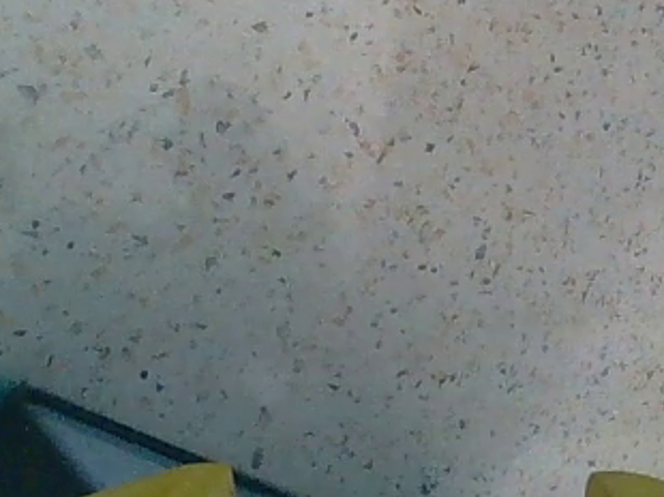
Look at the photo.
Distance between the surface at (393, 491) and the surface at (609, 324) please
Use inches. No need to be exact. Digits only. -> 4
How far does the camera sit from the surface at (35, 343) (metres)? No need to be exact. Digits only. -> 0.18
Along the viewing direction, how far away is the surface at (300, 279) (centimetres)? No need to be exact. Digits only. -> 21
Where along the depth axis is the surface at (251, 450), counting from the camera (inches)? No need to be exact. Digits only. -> 8
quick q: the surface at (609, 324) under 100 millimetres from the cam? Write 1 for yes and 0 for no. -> 0
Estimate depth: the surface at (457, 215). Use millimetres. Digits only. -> 234
